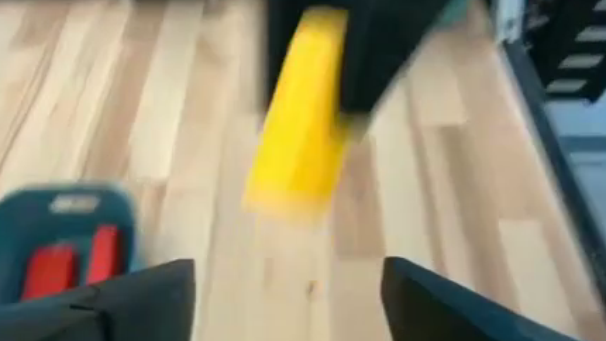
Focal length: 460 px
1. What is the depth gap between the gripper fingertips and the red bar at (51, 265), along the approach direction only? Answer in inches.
Approx. 7.9 in.
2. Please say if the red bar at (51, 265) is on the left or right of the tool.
Left!
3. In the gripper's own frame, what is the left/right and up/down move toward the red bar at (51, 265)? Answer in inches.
6.1 in to the left, 4.1 in down.
